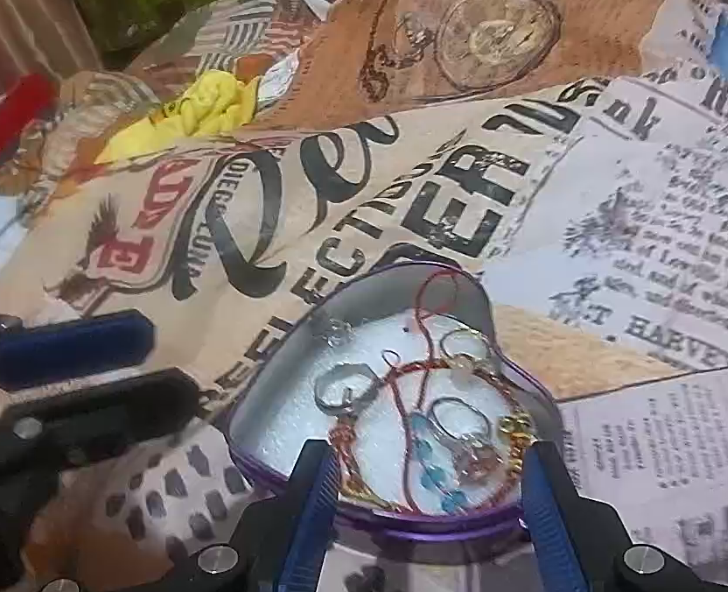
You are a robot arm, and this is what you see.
Prompt: Camera distance of the point at (417, 427)? Reply in plain English.
Response: The point at (417, 427) has a depth from the camera of 163 mm.

Prompt: quick check: the point at (196, 281) or the point at (603, 183) closer to cam? Reply in plain English.
Response: Between the point at (603, 183) and the point at (196, 281), the nearer to the camera turns out to be the point at (603, 183).

Prompt: How distant is the point at (617, 29) from the point at (552, 299)? Reply in plain English.
Response: Measured in 3D, the distance from the point at (552, 299) to the point at (617, 29) is 328 mm.

Prompt: What depth would a depth sensor at the camera report for the point at (674, 316)? Reply in plain English.
Response: The estimated depth of the point at (674, 316) from the camera is 189 mm.

Prompt: Quick check: how far is the point at (196, 281) from the point at (18, 75)? Reply in plain English.
Response: As the crow flies, the point at (196, 281) to the point at (18, 75) is 1735 mm.

Prompt: Distance of the point at (552, 299) from the lens? Reply in plain English.
Response: The scene depth at the point at (552, 299) is 211 mm.

Prompt: For this image, is the point at (617, 29) less than 200 mm away from the camera? (Y/N)
Response: N.

Prompt: What's the depth of the point at (18, 75) in this frame? Reply in plain English.
Response: Along the camera's viewing axis, the point at (18, 75) is 1436 mm out.

